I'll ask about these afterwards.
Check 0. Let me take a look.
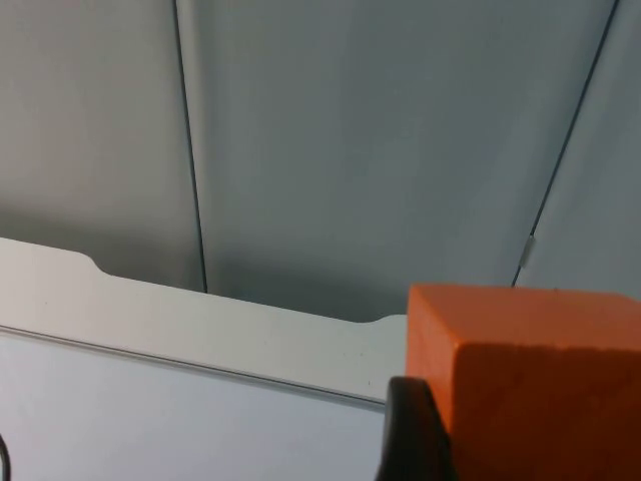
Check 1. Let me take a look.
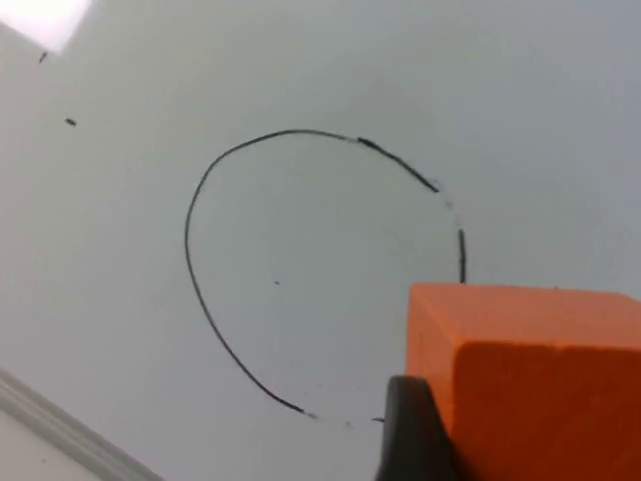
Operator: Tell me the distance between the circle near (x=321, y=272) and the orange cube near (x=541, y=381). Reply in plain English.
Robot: A straight line from the circle near (x=321, y=272) to the orange cube near (x=541, y=381) would be 20.7 centimetres long.
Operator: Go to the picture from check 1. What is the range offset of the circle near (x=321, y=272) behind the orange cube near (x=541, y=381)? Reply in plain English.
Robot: With the orange cube near (x=541, y=381) set to zero depth, the circle near (x=321, y=272) sits at 20.4 centimetres.
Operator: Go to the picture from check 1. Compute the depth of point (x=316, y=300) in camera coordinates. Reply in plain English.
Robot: The z-distance from the camera to point (x=316, y=300) is 29.4 centimetres.
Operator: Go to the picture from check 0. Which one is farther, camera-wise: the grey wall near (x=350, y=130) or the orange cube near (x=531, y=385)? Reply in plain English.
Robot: For the grey wall near (x=350, y=130) versus the orange cube near (x=531, y=385), the deeper object is the grey wall.
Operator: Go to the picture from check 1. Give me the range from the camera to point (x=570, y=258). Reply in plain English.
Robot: The camera sees point (x=570, y=258) at a depth of 28.8 centimetres.
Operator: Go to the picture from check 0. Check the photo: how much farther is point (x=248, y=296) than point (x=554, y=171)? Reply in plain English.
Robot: The distance from the camera to point (x=248, y=296) minus the distance to point (x=554, y=171) comes out to 22.7 centimetres.
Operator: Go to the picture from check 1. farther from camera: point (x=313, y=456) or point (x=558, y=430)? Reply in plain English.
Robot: Between point (x=313, y=456) and point (x=558, y=430), the greater distance from the camera belongs to point (x=313, y=456).
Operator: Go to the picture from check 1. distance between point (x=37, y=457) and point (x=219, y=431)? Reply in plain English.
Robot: Taking depth into account, point (x=37, y=457) and point (x=219, y=431) are 9.5 centimetres apart.
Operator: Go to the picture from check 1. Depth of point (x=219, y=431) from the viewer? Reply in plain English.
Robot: Seen from the camera, point (x=219, y=431) lies at a depth of 29.5 centimetres.
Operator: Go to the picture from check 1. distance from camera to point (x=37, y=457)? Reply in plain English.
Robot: From where the picture was taken, point (x=37, y=457) is about 30.8 centimetres away.
